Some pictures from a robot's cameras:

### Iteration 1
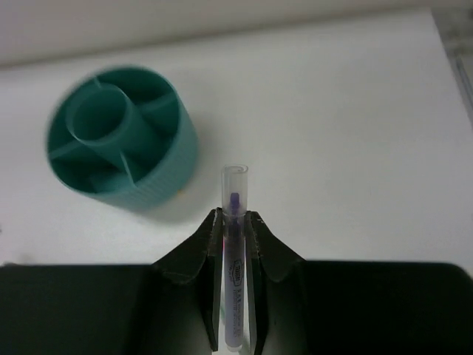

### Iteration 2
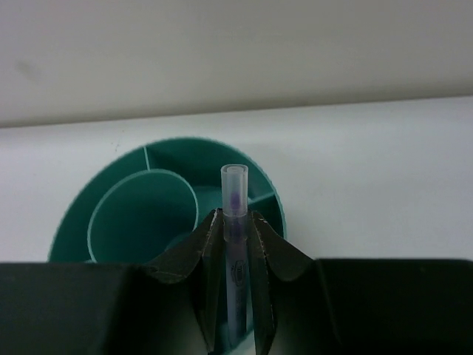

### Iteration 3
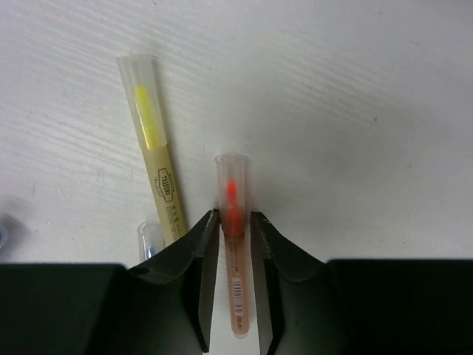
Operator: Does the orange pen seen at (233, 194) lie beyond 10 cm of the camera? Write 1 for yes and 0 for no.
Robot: 1
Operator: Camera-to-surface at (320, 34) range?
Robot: approximately 11.4 cm
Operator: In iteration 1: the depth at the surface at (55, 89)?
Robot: approximately 45.0 cm
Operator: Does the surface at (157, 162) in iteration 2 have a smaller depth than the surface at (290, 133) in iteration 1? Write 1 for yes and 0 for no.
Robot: 1
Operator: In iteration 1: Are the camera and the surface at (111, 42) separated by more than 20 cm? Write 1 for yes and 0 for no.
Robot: 1
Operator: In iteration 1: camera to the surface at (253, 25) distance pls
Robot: approximately 42.5 cm
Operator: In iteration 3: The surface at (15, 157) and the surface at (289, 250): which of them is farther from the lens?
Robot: the surface at (15, 157)
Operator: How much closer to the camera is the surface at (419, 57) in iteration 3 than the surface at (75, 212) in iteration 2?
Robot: 8.5 cm
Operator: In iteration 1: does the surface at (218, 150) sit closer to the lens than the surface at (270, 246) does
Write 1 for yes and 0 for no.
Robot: 0
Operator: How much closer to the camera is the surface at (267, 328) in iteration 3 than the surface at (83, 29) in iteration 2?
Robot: 20.7 cm
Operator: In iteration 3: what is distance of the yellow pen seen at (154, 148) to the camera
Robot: approximately 12.9 cm
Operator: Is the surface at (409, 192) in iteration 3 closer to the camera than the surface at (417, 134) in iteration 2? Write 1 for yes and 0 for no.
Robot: 1
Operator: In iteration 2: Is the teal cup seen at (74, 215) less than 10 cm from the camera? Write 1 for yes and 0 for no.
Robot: 0
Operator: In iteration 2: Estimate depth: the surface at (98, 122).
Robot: approximately 37.9 cm
